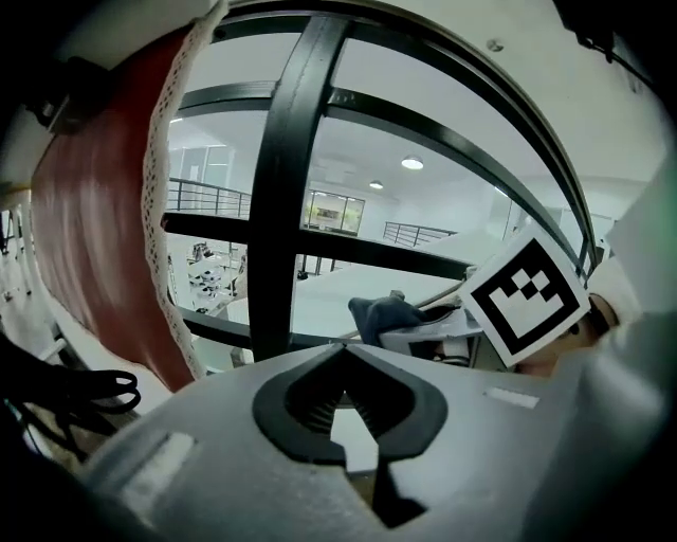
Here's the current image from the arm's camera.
[request] I'm trying to figure out how much farther back the spot at <209, 355> is than the spot at <306, 300>. Any idea in m?
[reply] around 0.85 m
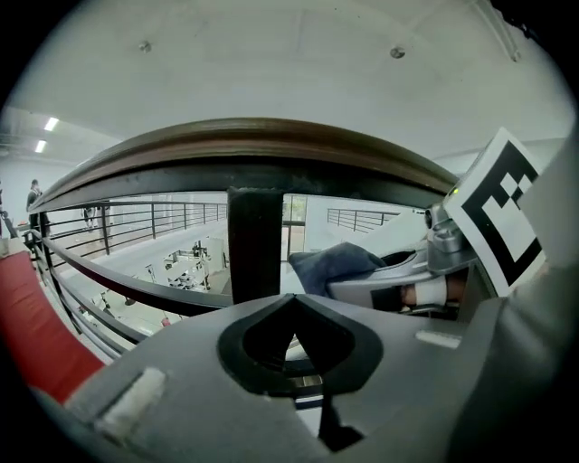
[request] I'm trying to figure out how much farther back the spot at <315, 206> is than the spot at <418, 224>. Any idea in m?
[reply] around 6.08 m
